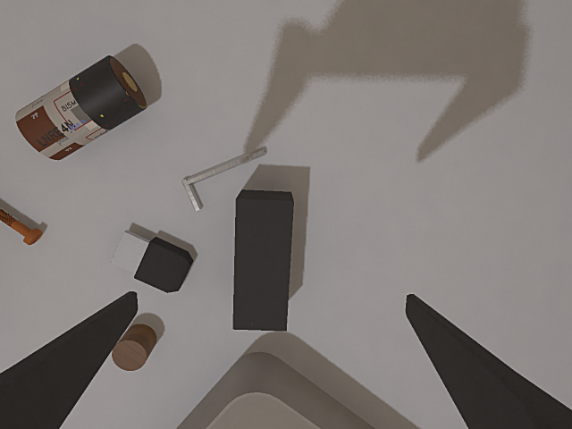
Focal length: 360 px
From the block at <262, 259> to the bolt at <21, 228> it is 158 millimeters.
Looking at the battery at <81, 109> and the hex key at <215, 172>, the one further back is the hex key.
From where the picture was taken, the cylinder at <134, 347> is about 238 millimeters away.
In the real scene, point <252, 323> and the cylinder at <134, 347> are separated by 83 millimeters, point to point.
The depth of point <13, 147> is 230 millimeters.
